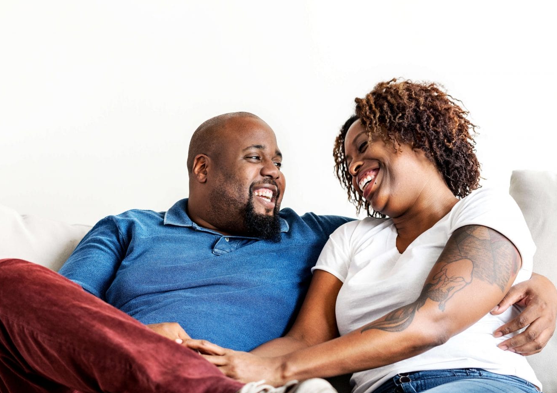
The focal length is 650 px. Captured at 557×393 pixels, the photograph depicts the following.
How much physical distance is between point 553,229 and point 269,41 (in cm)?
118

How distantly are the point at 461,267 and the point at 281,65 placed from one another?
129 centimetres

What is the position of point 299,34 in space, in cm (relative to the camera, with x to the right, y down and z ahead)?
(7, -58, 237)

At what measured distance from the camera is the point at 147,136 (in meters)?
2.36

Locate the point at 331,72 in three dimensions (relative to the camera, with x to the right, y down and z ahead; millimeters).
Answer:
(187, -438, 2354)

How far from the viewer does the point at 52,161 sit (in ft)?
7.74

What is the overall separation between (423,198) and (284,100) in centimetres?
89

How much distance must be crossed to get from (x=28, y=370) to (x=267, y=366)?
17.5 inches

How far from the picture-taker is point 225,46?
93.8 inches

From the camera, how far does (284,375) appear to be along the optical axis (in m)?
1.25

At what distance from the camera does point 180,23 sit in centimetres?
239

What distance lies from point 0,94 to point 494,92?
177 cm

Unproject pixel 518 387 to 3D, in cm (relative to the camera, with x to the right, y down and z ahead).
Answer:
(45, 36, 126)

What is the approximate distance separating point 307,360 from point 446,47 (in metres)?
1.47

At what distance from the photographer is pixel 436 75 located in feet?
7.62

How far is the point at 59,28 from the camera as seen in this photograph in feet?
7.85

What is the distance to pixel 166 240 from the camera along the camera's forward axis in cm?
180

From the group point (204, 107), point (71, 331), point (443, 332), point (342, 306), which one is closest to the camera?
point (71, 331)

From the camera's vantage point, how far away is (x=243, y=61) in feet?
7.79

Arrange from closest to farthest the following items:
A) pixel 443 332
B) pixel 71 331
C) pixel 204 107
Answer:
pixel 71 331, pixel 443 332, pixel 204 107

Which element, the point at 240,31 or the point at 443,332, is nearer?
the point at 443,332

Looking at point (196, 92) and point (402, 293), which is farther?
point (196, 92)
